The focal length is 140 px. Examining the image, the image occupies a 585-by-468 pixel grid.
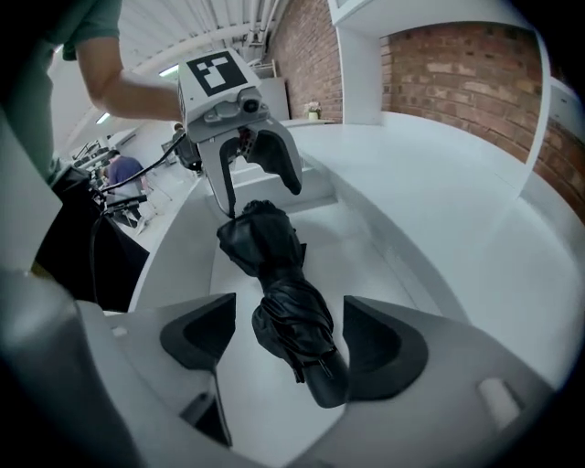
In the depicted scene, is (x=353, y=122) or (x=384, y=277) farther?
(x=353, y=122)

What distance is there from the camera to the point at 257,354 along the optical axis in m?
0.129

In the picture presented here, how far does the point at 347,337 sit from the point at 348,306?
0.024 meters

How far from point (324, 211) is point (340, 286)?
158mm

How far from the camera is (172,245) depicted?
15.1cm

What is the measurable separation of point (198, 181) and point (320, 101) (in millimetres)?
1550

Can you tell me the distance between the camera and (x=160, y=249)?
0.425 ft

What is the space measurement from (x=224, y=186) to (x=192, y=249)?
129 millimetres

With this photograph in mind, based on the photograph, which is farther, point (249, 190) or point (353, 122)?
point (353, 122)

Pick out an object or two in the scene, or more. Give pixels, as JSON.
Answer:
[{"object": "folded black umbrella", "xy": [266, 242]}]

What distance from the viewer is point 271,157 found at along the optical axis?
191 millimetres

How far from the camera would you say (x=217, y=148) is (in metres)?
0.130

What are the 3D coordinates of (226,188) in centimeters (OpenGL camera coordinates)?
(-6.6, 4.3, -13.4)

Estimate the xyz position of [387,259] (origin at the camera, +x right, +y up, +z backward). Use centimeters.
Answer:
(14.5, -4.3, -18.1)

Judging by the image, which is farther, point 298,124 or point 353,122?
point 298,124

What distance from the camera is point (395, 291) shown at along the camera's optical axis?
149 mm

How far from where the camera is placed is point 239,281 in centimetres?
20.2

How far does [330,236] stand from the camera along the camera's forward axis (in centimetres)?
23.7
